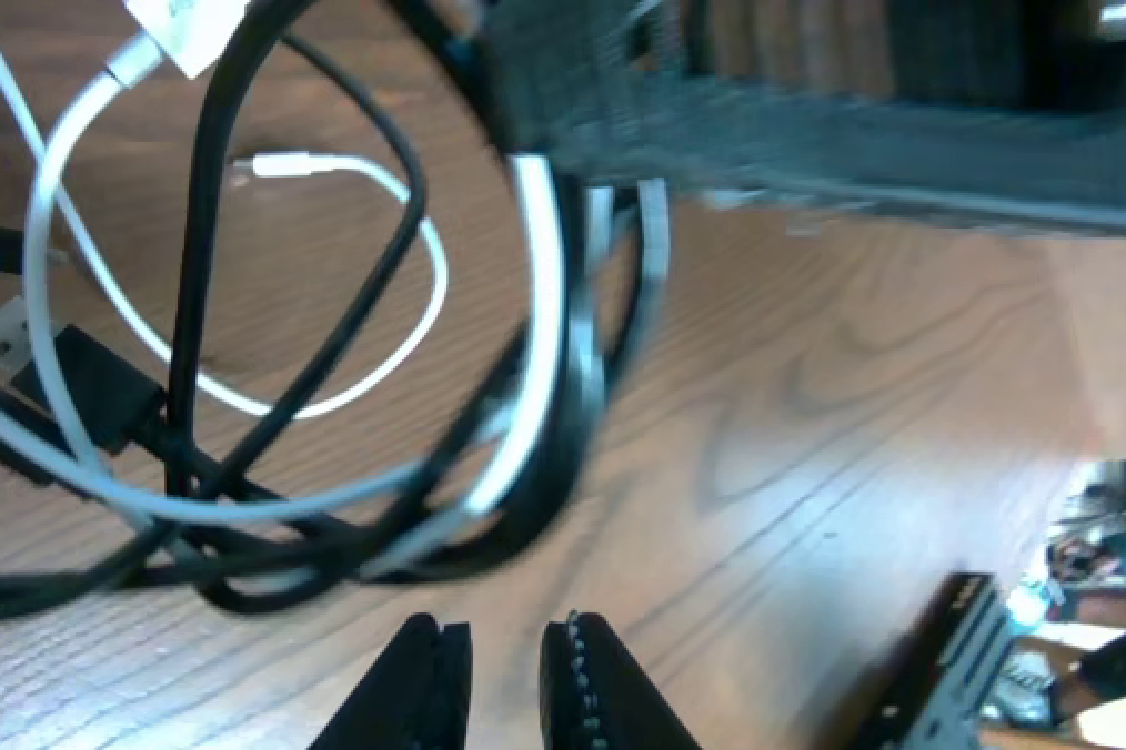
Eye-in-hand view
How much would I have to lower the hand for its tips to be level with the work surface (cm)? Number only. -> 15.4
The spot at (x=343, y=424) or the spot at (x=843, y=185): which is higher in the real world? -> spot at (x=843, y=185)
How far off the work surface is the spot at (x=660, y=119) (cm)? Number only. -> 19.0
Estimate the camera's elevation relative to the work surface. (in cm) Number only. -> 23.5
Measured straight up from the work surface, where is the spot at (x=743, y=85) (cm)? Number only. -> 19.6
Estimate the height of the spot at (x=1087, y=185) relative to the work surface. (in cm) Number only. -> 21.5
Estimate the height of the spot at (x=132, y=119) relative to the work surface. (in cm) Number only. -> 0.0
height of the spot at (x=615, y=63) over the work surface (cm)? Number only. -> 18.9
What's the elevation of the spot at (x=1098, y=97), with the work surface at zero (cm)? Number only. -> 21.7
